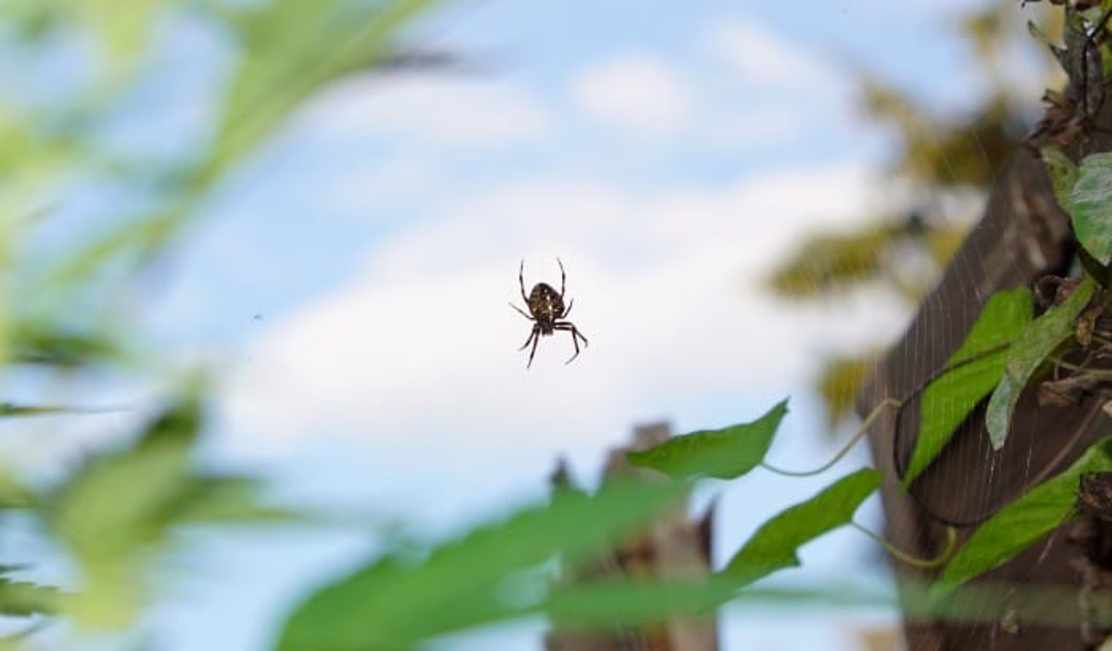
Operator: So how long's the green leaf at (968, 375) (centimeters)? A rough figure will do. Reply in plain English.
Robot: My estimate is 5 centimeters.
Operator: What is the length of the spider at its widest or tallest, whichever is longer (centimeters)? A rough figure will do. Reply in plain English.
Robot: 3 centimeters.
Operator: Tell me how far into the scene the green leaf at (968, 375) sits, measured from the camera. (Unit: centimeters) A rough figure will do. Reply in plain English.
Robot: About 51 centimeters.
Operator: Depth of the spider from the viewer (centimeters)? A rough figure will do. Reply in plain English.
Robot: It's roughly 68 centimeters from the lens.
